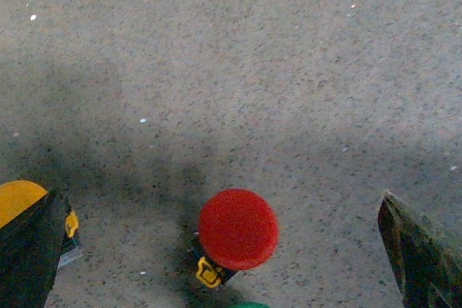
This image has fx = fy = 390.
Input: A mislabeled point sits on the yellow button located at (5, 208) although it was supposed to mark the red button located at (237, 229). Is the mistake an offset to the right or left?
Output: left
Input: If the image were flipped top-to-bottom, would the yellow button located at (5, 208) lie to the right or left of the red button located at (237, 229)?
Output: left
